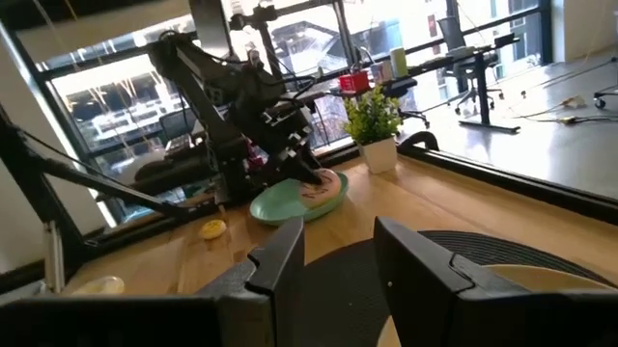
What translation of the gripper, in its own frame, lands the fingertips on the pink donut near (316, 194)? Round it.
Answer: left 1 cm, down 16 cm, forward 39 cm
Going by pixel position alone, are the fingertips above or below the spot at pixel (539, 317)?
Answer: above
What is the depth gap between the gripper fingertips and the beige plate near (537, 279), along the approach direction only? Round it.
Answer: about 12 cm
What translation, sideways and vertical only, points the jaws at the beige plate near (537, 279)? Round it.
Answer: right 18 cm, down 12 cm
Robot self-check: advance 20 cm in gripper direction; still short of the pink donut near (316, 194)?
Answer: yes
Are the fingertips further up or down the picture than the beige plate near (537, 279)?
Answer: up
